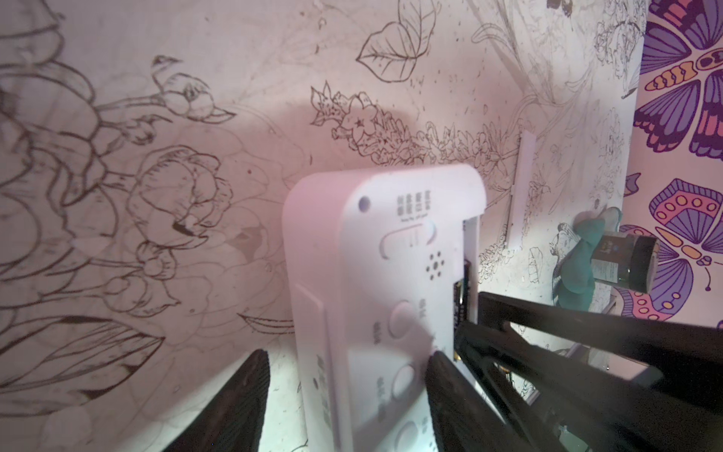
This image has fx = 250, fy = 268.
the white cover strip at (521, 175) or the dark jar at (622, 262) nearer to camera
The white cover strip.
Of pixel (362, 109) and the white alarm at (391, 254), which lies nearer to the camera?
The white alarm at (391, 254).
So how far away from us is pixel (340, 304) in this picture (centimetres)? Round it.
7 cm.
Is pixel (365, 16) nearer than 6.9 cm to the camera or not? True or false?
False.
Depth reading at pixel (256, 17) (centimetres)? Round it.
9 cm.
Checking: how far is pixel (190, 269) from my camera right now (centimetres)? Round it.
9 cm.
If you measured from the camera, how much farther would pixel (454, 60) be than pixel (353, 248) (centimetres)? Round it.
9 cm.
